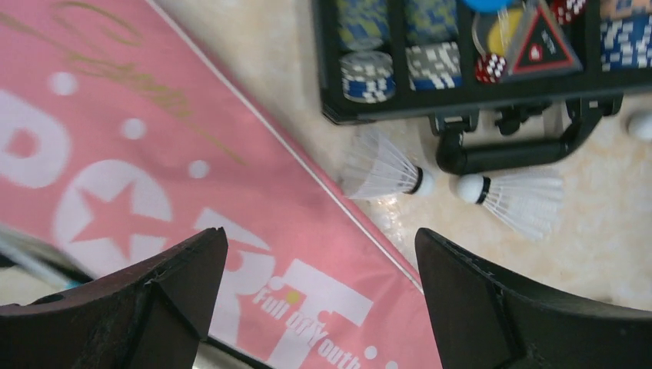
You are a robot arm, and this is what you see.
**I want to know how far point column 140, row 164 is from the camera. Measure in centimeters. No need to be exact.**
27 centimeters

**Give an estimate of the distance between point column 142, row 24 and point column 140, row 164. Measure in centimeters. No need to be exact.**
11 centimeters

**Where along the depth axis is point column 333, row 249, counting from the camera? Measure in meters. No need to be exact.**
0.30 meters

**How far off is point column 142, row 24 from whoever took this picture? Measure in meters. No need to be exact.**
0.27 meters

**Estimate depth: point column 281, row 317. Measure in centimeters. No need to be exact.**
30 centimeters

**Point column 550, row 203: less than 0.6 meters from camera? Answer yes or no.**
yes

